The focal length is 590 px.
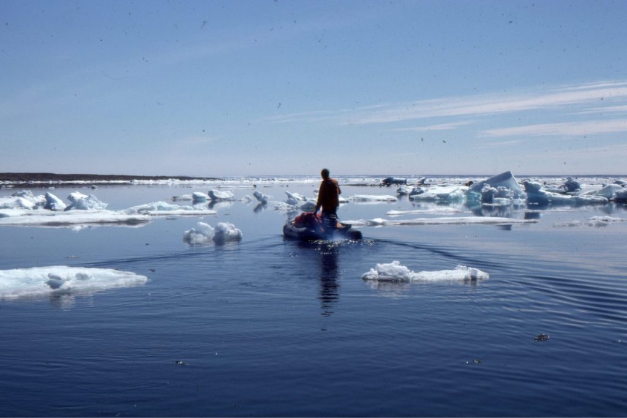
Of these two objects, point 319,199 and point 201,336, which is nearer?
point 201,336

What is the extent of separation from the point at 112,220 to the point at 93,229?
316 cm

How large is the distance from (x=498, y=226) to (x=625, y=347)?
1735 centimetres

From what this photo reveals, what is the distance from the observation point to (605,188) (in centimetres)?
4444

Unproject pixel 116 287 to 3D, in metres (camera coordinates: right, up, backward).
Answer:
(-3.61, -1.44, -10.81)

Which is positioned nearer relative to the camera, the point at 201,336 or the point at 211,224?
the point at 201,336

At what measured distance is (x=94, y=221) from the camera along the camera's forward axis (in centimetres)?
2538

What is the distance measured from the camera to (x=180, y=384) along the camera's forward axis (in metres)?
5.90

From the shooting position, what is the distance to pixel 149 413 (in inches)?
206

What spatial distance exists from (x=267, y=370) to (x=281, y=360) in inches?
14.5

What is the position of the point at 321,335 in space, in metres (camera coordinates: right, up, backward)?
(0.10, -1.64, -7.65)

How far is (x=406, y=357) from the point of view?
673 cm

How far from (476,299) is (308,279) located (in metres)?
3.56

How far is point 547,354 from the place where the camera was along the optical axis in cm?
684

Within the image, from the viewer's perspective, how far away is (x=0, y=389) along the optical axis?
5.79m

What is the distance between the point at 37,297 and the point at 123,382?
4862 mm

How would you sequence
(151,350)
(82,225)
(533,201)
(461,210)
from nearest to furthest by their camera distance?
(151,350) < (82,225) < (461,210) < (533,201)

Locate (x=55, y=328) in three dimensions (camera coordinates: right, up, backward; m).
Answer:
(-3.46, -1.61, -7.93)

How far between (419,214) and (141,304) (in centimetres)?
2325

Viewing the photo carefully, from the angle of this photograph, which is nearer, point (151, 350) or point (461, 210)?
point (151, 350)

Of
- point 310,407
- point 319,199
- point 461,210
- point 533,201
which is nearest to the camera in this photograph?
point 310,407

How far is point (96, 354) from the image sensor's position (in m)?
6.82

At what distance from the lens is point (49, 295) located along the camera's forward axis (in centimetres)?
1014
